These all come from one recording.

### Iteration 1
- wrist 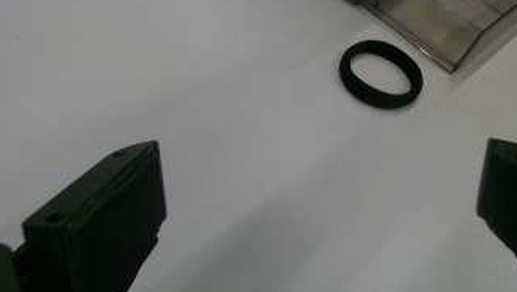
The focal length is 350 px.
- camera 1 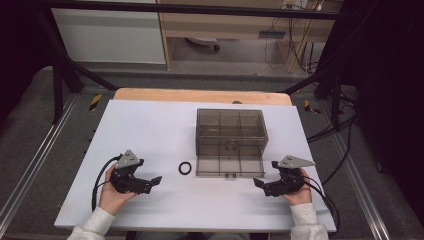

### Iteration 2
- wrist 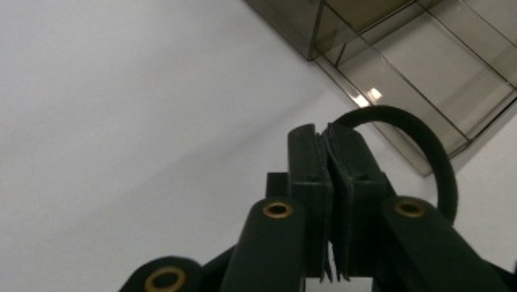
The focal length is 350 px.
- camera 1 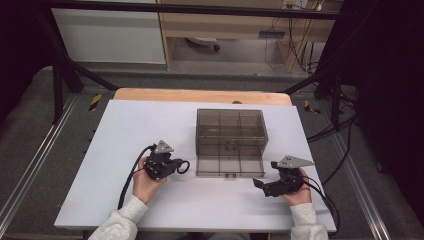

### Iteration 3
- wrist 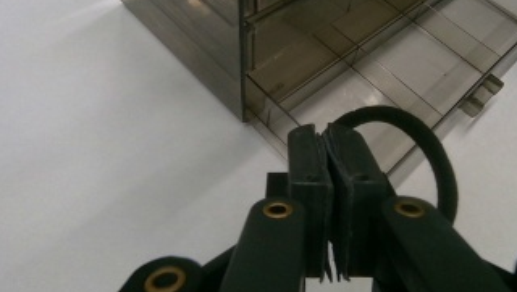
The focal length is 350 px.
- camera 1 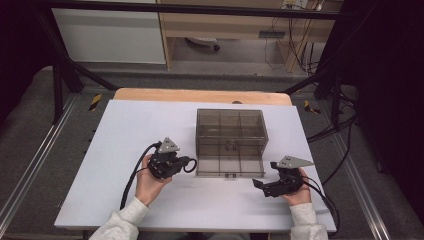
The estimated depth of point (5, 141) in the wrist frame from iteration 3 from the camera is 19.2 cm.
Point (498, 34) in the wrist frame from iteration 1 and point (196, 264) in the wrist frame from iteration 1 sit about 22.8 cm from each other.
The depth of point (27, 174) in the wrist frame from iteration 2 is 14.2 cm.
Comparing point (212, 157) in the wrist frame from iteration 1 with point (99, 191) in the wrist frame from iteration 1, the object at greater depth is point (212, 157) in the wrist frame from iteration 1.
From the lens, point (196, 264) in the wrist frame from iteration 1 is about 13.9 cm away.
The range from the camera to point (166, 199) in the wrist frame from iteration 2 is 13.9 cm.
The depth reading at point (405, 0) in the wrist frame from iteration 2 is 19.1 cm.
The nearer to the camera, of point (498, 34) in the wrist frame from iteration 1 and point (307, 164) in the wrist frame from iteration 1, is point (307, 164) in the wrist frame from iteration 1.
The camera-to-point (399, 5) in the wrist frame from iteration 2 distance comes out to 18.9 cm.
